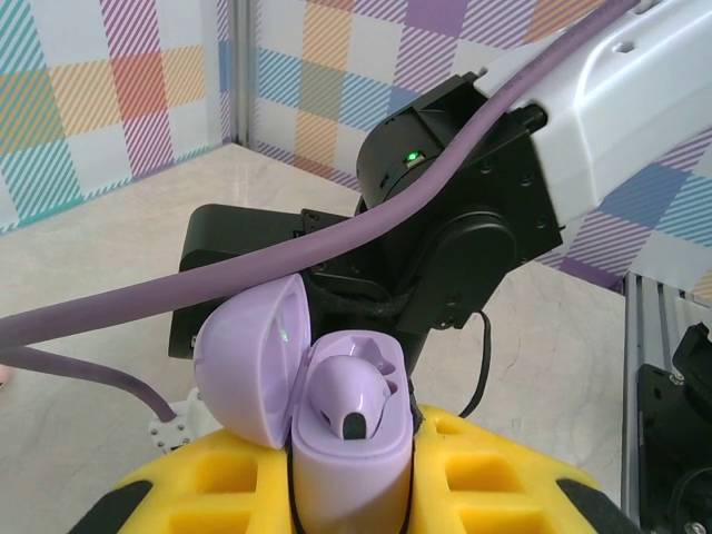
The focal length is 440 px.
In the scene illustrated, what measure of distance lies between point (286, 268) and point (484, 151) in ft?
0.288

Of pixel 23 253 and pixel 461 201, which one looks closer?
pixel 461 201

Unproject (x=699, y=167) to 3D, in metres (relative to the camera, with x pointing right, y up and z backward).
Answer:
(0.456, 0.132, -0.563)

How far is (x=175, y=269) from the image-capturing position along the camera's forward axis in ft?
1.704

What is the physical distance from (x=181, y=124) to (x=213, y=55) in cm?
13.3

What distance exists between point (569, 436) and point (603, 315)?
22.3 cm

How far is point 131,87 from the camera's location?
0.640 m

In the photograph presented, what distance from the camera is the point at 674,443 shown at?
0.394 metres

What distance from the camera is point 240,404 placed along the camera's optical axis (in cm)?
6.7

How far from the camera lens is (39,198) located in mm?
579

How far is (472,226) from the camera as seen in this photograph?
5.73 inches

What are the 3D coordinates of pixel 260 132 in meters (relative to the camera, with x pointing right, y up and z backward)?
(-0.180, 0.274, -0.883)

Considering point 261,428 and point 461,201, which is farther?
point 461,201

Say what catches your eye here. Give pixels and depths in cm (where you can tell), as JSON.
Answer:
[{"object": "purple cable", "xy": [223, 278]}, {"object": "lilac charging case", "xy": [347, 473], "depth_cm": 6.4}]

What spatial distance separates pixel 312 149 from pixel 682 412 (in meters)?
0.687

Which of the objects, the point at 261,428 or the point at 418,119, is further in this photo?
the point at 418,119

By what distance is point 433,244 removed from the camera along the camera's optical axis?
152 millimetres

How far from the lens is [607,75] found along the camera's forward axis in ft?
0.468
